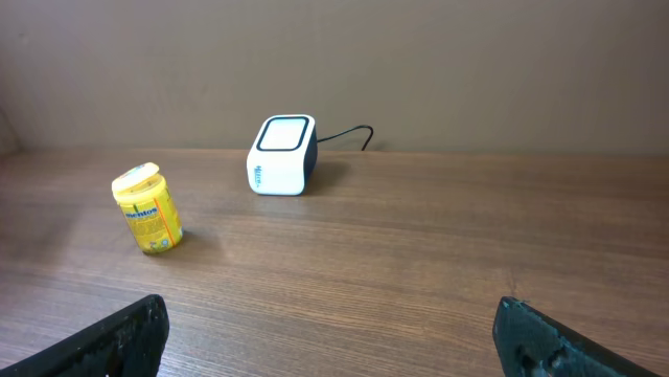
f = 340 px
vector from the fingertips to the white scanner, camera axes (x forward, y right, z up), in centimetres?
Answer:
[40.1, -7.1, 7.8]
